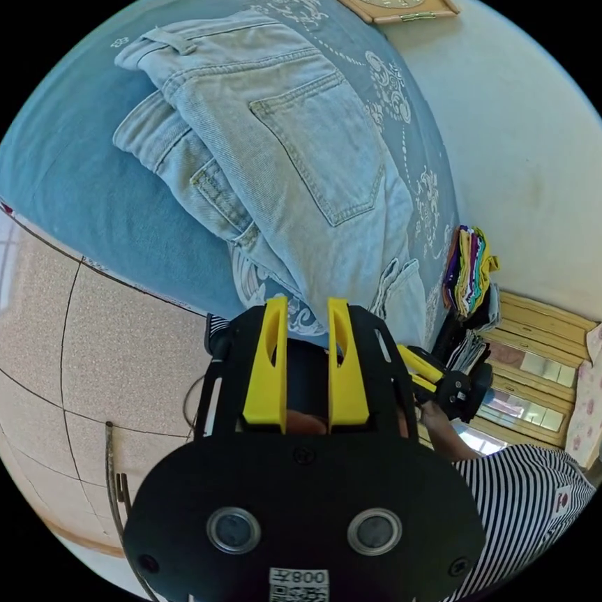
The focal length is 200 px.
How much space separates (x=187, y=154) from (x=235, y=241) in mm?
100

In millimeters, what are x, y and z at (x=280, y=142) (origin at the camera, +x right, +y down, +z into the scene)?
(-22, -171, 172)

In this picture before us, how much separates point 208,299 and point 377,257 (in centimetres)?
29.6

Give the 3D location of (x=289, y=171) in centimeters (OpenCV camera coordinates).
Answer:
(-1.3, -14.4, 19.1)

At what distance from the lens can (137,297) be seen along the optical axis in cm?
61.9

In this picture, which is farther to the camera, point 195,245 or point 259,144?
point 195,245

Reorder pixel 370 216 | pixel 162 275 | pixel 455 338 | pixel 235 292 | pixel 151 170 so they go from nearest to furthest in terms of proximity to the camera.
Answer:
1. pixel 151 170
2. pixel 162 275
3. pixel 235 292
4. pixel 370 216
5. pixel 455 338

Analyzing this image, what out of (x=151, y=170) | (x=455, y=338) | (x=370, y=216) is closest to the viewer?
(x=151, y=170)

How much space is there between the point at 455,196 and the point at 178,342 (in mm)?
1785

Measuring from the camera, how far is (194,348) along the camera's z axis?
828 mm

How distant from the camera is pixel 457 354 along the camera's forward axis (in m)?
1.138

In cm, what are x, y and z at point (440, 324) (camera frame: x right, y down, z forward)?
(100.2, 15.9, 119.4)

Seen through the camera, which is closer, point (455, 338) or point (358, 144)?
point (358, 144)

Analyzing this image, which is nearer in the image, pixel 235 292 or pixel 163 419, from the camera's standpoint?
pixel 235 292

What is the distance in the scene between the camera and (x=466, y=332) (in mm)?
1175

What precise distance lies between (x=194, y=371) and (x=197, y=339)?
0.178 metres

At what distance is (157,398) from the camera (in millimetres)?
741

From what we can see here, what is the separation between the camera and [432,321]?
995 mm

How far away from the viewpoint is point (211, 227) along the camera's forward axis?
174mm

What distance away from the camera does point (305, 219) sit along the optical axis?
0.230 metres

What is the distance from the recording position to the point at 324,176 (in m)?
0.236

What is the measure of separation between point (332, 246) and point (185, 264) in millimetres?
200

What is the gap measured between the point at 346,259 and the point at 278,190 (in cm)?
16.8
